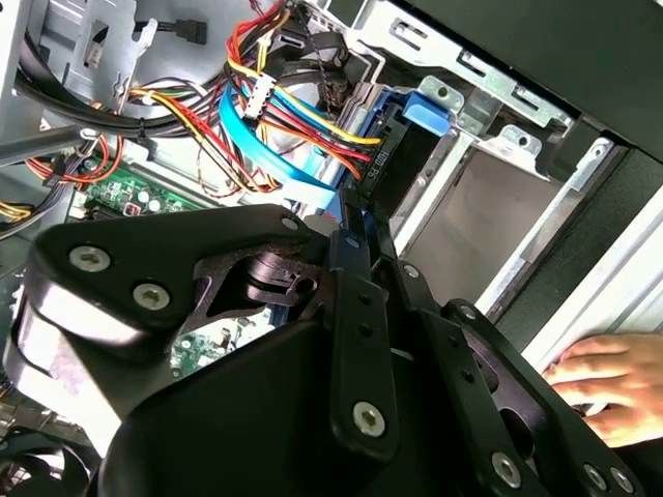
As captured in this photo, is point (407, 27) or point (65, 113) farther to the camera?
point (65, 113)

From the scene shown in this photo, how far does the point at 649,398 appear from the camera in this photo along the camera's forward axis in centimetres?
33.7

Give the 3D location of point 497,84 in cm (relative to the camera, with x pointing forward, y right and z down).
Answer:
(13.6, 5.6, -5.4)

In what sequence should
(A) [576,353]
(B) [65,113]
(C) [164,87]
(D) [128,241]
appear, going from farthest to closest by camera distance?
(A) [576,353]
(C) [164,87]
(B) [65,113]
(D) [128,241]

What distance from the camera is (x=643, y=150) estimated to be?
140 mm

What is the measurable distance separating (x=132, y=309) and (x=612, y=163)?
0.519 ft

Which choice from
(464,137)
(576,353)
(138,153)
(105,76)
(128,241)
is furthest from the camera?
(576,353)

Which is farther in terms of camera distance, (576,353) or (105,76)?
(576,353)

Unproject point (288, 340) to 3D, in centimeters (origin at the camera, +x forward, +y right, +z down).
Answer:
(8.4, -0.8, 1.9)

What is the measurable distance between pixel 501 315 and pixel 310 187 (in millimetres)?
92

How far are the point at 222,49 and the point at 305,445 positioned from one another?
282 mm

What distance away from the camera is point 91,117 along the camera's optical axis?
0.22m

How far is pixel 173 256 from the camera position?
0.08m

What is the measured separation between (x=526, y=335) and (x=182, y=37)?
27.6 centimetres

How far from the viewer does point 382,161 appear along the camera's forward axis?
15.3 cm

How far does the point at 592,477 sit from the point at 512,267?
95 mm

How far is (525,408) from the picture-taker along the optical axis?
0.10 meters

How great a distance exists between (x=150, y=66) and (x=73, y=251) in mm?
258

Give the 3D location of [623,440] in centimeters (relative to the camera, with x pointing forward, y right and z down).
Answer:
(34.3, 24.8, 16.4)

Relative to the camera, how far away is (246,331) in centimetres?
34.7

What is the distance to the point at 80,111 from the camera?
218 mm

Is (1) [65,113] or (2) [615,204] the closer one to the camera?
(2) [615,204]

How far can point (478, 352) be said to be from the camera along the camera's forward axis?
111 mm
